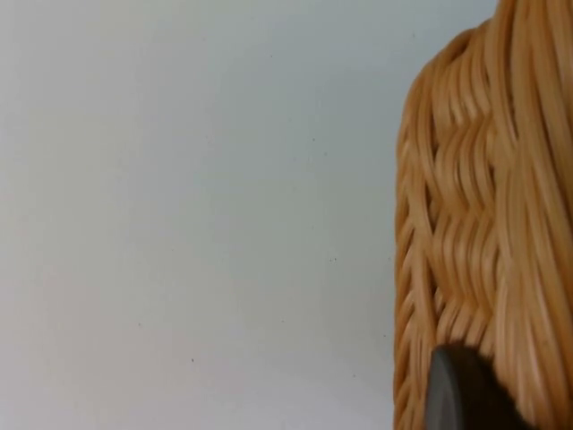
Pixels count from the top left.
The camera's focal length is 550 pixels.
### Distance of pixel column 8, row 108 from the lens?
23.4 centimetres.

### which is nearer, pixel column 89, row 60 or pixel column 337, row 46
Pixel column 89, row 60.

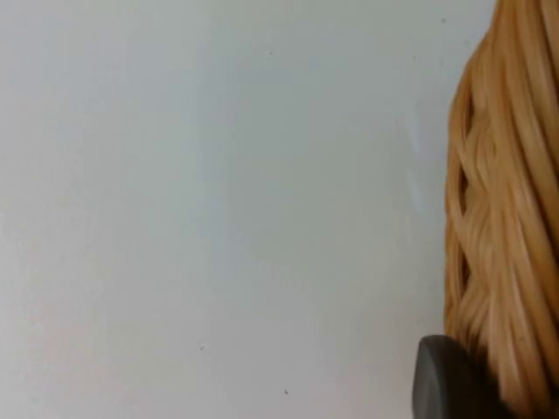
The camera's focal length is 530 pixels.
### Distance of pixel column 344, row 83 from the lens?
16.8 centimetres.

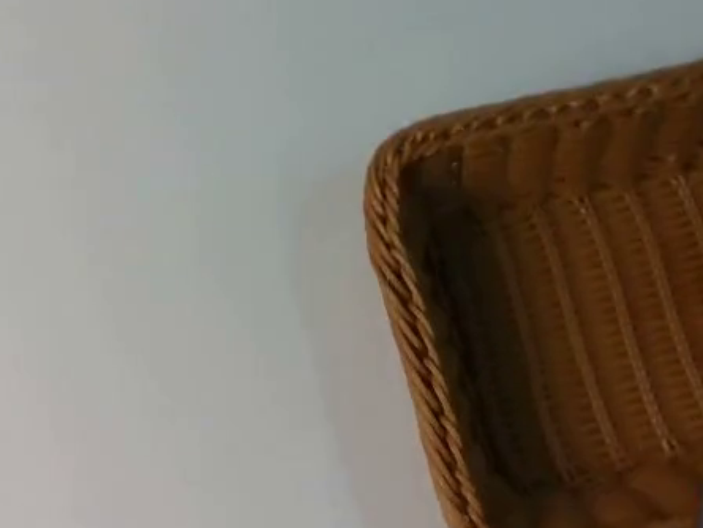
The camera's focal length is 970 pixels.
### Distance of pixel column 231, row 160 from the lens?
47.1 centimetres.

